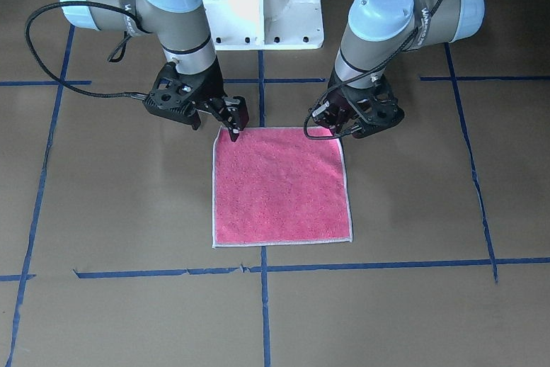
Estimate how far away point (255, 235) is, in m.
0.858
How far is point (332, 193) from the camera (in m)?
0.897
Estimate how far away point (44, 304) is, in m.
0.793
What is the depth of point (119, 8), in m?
0.655
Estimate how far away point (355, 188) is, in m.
0.908
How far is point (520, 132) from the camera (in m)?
0.972
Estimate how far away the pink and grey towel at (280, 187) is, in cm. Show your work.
True size ≈ 24.9 cm
Edges: (212, 187), (348, 187)
Size in pixels = 348 − 212 = 136 px
Focal length ≈ 490 px
Distance from the camera = focal length × true size ÷ size in pixels = 490 × 24.9 ÷ 136 = 89.7 cm
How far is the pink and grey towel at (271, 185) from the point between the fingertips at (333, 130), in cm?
16.3
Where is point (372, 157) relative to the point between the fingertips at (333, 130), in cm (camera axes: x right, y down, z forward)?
7.4, 5.2, 0.2
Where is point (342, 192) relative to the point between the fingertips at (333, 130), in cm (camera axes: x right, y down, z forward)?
1.3, 12.0, -3.2
